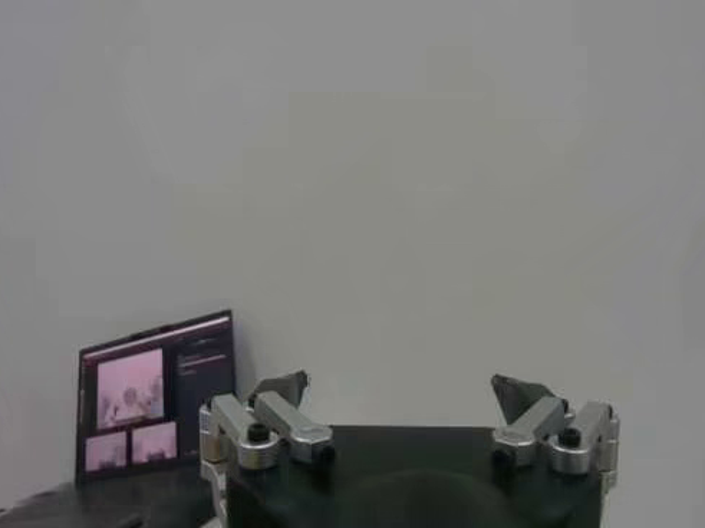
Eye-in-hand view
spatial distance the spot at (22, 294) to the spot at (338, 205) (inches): 31.7
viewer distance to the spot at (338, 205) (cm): 83.2
